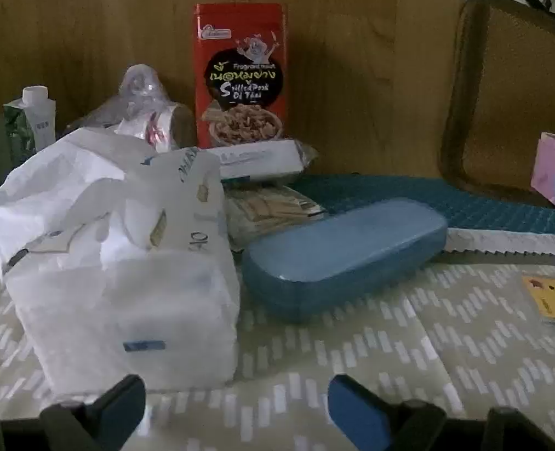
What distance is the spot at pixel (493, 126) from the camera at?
About 480 mm from the camera.
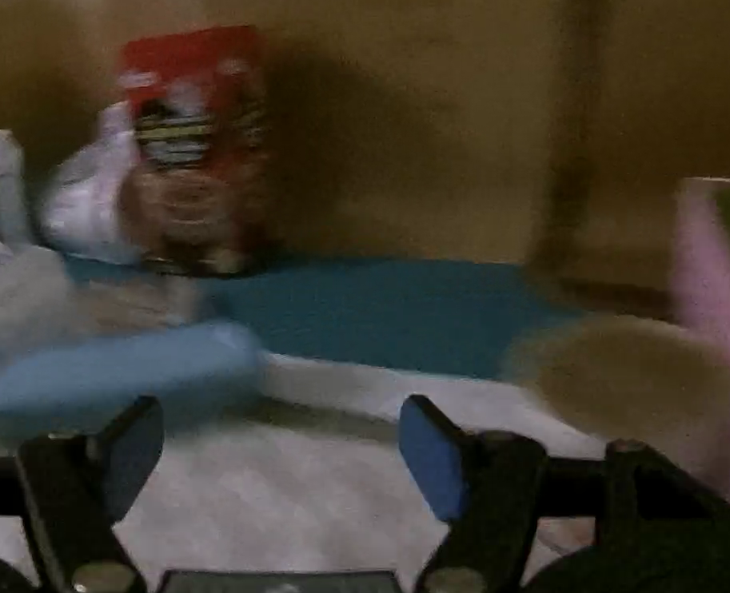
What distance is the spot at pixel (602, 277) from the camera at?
About 405 mm from the camera.
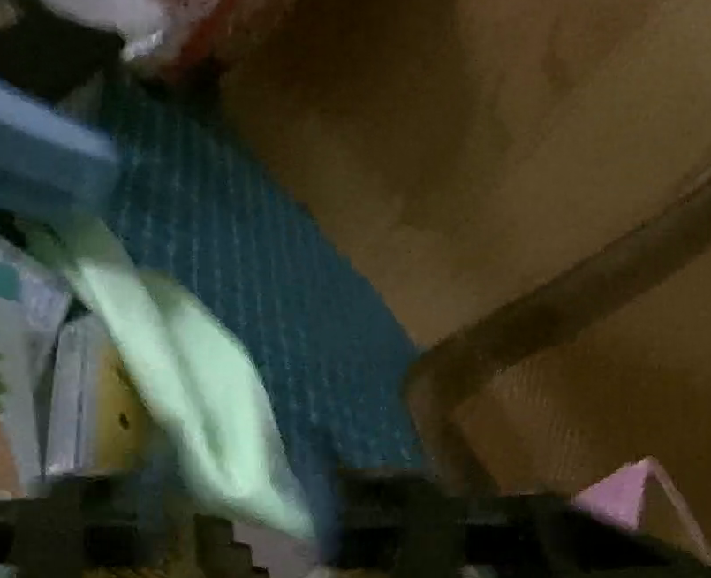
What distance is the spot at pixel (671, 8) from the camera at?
About 314 mm from the camera.
